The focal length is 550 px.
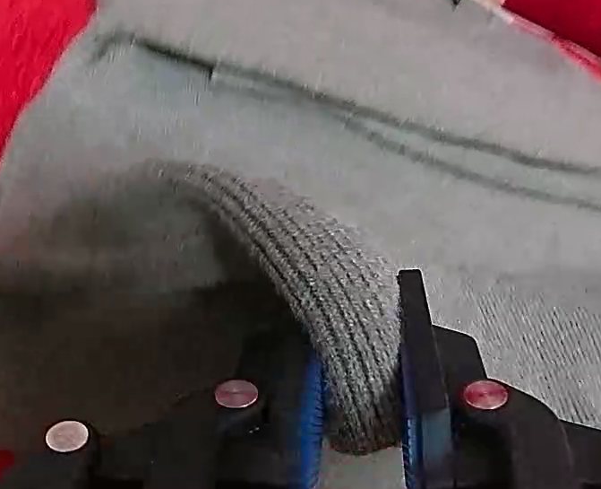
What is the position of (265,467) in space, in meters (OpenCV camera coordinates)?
(-0.005, 0.032, 0.074)

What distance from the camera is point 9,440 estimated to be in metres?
0.143

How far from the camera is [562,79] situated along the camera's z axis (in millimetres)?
401

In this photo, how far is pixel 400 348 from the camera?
0.097m

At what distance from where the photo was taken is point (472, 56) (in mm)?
368

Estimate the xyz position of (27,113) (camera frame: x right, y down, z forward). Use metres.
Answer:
(-0.113, -0.048, 0.201)

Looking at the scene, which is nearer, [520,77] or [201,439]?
[201,439]

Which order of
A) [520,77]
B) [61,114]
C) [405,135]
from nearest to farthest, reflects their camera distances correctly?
[61,114] → [405,135] → [520,77]

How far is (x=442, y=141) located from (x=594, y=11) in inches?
12.55

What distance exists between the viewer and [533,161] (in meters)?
0.305

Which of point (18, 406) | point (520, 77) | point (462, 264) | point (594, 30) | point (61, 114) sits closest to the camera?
point (18, 406)

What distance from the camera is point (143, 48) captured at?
0.812 ft

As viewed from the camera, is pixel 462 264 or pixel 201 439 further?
pixel 462 264

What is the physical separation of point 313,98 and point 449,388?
207 millimetres

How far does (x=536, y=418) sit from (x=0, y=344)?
0.147 metres

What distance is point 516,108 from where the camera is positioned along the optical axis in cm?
33.1

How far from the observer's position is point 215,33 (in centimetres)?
26.2

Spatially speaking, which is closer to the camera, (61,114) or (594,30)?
(61,114)

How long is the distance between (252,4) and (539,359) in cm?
24.9

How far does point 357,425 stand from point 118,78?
0.640 ft

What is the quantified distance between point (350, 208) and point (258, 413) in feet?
0.553

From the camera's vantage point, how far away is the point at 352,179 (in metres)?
0.254

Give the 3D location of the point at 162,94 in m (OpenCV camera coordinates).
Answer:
(-0.063, -0.065, 0.238)
